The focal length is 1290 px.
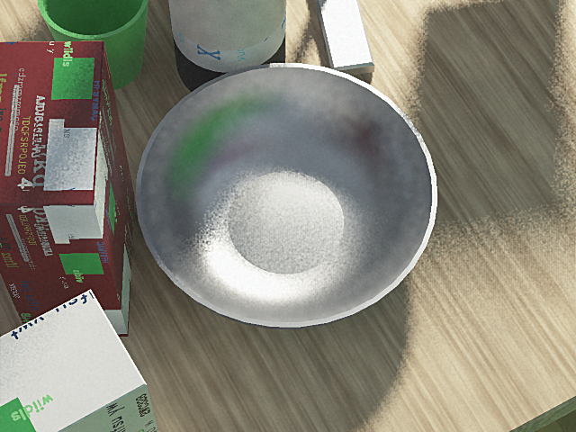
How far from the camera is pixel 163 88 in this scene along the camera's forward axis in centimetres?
88.4

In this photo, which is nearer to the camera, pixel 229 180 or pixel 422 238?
pixel 422 238

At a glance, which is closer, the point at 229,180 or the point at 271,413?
the point at 271,413

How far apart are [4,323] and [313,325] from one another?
0.648 ft

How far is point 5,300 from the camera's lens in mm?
809

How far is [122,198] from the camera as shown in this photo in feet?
2.543

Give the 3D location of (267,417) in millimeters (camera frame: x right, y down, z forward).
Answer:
(-12, 121, 775)

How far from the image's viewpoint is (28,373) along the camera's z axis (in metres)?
0.616

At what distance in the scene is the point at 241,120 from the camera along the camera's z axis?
0.849m

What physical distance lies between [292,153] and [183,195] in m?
0.081

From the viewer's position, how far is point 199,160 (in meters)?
0.839

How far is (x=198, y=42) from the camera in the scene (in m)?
0.821

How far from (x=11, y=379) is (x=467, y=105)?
39.8 cm

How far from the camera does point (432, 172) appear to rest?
2.620 ft

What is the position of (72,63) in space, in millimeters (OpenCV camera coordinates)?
(-114, -81, 684)

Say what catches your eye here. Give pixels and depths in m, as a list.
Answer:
- bowl [286, 195]: 0.841 m

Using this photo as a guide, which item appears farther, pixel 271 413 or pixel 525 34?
pixel 525 34

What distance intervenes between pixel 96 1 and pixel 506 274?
0.330 m
